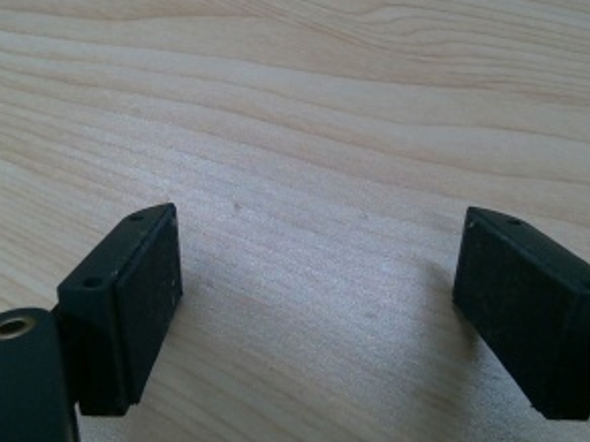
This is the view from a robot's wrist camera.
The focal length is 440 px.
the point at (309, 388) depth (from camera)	9.5 centimeters
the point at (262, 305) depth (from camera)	10.3 centimeters
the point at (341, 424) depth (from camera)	9.2 centimeters
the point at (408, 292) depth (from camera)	10.5 centimeters
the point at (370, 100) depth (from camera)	13.3 centimeters
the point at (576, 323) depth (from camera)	6.0 centimeters
